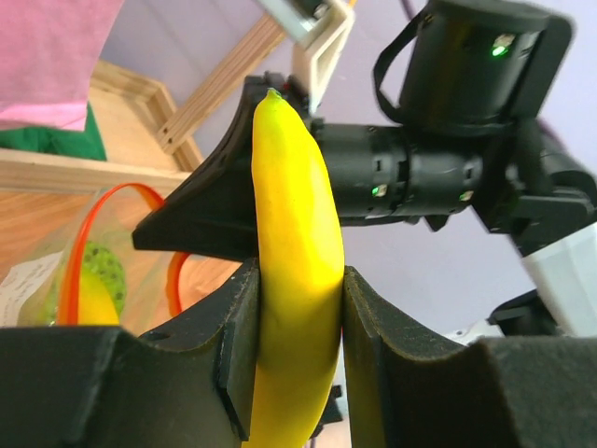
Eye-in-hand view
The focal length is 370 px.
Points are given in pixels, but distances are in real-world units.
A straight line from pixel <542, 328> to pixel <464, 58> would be 13.2 inches long.
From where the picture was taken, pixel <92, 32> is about 9.0 inches away.
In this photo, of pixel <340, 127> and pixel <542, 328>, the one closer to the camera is pixel <340, 127>.
